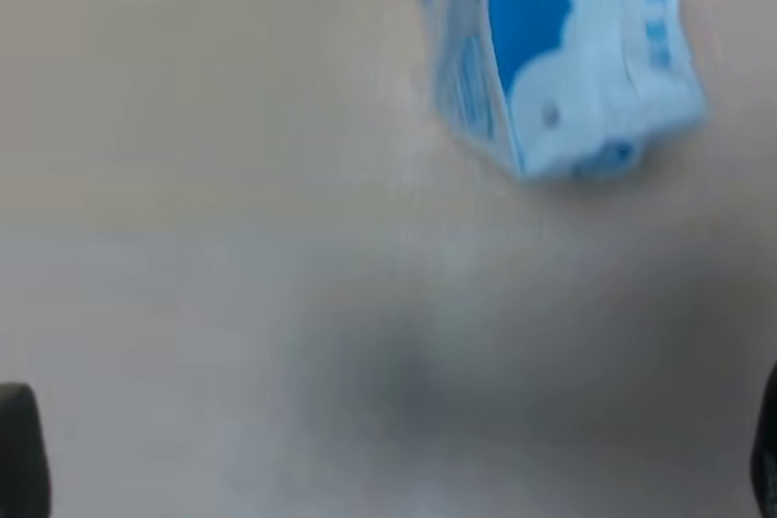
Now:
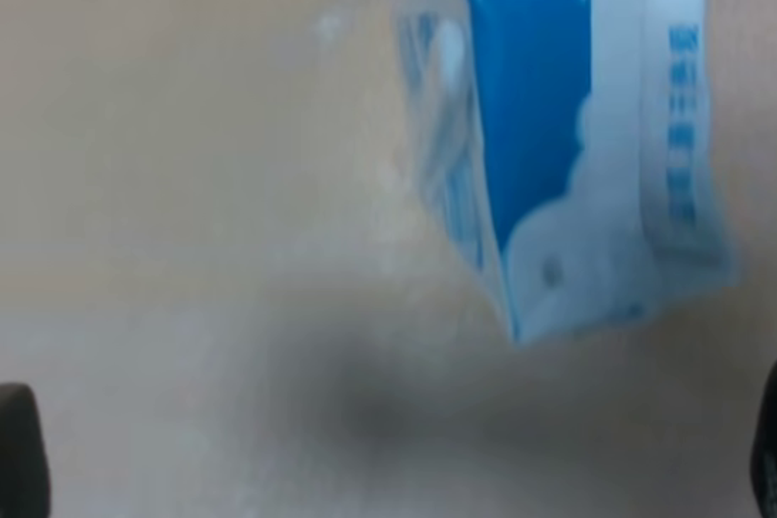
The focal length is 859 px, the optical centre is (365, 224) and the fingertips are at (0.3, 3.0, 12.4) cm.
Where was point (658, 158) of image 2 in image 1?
[636, 8]
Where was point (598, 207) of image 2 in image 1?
[588, 53]
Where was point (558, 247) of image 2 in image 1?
[556, 92]
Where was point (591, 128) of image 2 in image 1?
out of view
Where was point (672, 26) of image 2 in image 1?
out of view
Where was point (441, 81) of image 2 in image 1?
out of view
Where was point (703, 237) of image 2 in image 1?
[677, 77]
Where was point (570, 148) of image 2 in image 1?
[561, 4]
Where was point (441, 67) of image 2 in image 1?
out of view
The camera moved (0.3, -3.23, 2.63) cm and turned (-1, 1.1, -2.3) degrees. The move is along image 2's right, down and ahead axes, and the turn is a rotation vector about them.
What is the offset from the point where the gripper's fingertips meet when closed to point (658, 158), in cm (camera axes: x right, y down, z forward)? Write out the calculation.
Match in image 1: (636, 8)
Lens distortion: small
With the camera's turn undone = (636, 8) rotated by (1, -1.1, 2.3) degrees = (628, 4)
Disparity in y = 4 - 158 = -154 px
Pixels from centre = 4 - 224 = -220 px
Depth = (focal length * move down - pixels from centre * move ahead) / disparity = (859 * (-3.23) - (-220) * 2.63) / (-154) = (-2774.57 - (-578.6)) / (-154) = -2195.97 / (-154) = 14.3 cm
Right of the camera = (x - centre x) * depth / focal length = (658 - 365) * 14.3 / 859 = 4.9 cm
Down from the camera = (y - centre y) * depth / focal length = (158 - 224) * 14.3 / 859 = -1.1 cm
Offset = (right, down, depth) - fingertips = (4.9, -1.1, 14.3) - (0.3, 3.0, 12.4) = (4.6, -4.1, 1.9) cm
Between the fingers? no
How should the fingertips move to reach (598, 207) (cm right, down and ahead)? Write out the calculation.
Match in image 1: (588, 53)
Lens distortion: small
With the camera's turn undone = (588, 53) rotated by (1, -1.1, 2.3) degrees = (578, 47)
Disparity in y = 47 - 207 = -160 px
Pixels from centre = 47 - 224 = -177 px
Depth = (focal length * move down - pixels from centre * move ahead) / disparity = (859 * (-3.23) - (-177) * 2.63) / (-160) = (-2774.57 - (-465.51)) / (-160) = -2309.06 / (-160) = 14.4 cm
Right of the camera = (x - centre x) * depth / focal length = (598 - 365) * 14.4 / 859 = 3.9 cm
Down from the camera = (y - centre y) * depth / focal length = (207 - 224) * 14.4 / 859 = -0.3 cm
Offset = (right, down, depth) - fingertips = (3.9, -0.3, 14.4) - (0.3, 3.0, 12.4) = (3.6, -3.3, 2.0) cm
Between the fingers? no
